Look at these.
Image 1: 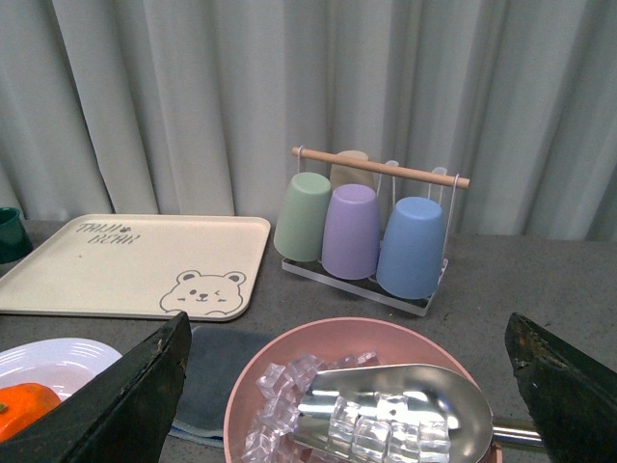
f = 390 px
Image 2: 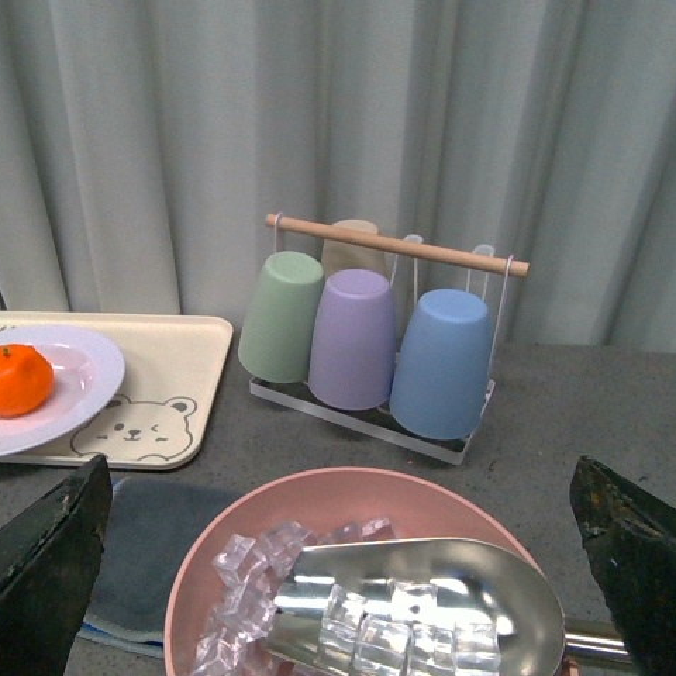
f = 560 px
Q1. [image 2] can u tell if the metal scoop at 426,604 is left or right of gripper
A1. From what I can see, right.

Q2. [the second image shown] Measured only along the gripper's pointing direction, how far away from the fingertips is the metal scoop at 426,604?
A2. Roughly 110 millimetres ahead of the tips.

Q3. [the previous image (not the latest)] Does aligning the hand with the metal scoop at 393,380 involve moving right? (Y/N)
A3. Y

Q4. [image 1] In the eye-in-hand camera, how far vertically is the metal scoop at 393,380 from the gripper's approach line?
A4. Around 189 millimetres down, I think.

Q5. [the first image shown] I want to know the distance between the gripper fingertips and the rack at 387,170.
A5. 433 millimetres away.

